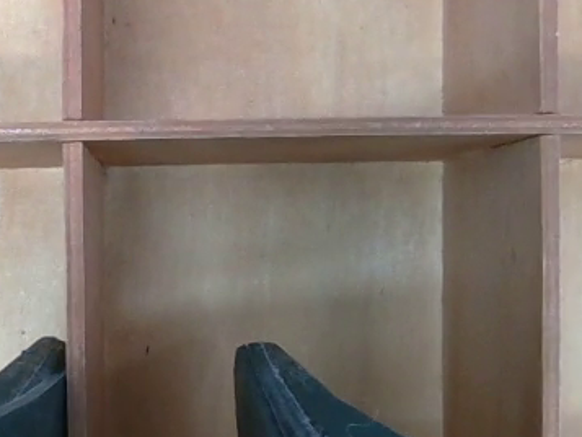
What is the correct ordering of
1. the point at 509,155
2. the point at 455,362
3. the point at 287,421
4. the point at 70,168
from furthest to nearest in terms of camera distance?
the point at 455,362
the point at 509,155
the point at 70,168
the point at 287,421

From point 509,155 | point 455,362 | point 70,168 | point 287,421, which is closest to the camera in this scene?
point 287,421

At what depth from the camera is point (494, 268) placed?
15.2 centimetres

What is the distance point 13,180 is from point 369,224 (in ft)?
0.28

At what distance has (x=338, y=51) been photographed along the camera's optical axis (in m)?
0.18

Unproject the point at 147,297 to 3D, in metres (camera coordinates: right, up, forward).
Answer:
(-0.034, -0.019, 0.164)

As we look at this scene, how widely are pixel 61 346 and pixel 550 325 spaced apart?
0.09 metres

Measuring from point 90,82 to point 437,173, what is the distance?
0.09 meters

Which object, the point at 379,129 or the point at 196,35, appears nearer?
the point at 379,129

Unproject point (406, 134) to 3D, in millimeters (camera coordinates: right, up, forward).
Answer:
(19, 14, 129)

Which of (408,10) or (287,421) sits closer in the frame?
(287,421)

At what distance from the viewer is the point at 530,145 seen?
0.14 meters

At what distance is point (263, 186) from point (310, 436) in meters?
0.09

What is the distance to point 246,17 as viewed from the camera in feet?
0.57

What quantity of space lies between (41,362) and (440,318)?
0.327ft

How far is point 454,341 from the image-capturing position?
0.17 meters

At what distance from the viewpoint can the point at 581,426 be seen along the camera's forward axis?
0.19m

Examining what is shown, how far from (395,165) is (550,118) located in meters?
0.05

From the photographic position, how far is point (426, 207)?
0.587ft

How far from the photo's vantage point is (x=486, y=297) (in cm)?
15.5

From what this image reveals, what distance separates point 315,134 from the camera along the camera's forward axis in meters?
0.13

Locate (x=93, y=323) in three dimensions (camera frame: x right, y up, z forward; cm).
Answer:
(-3.8, -2.0, 13.3)

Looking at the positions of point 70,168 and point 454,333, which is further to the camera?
point 454,333
